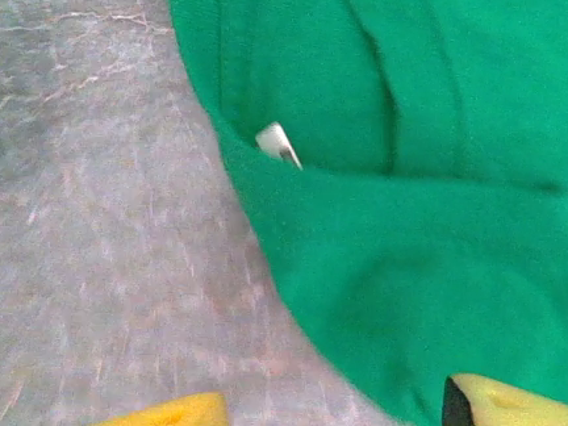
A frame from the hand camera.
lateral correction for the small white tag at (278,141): Left.
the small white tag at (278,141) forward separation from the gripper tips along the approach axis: 8 centimetres.
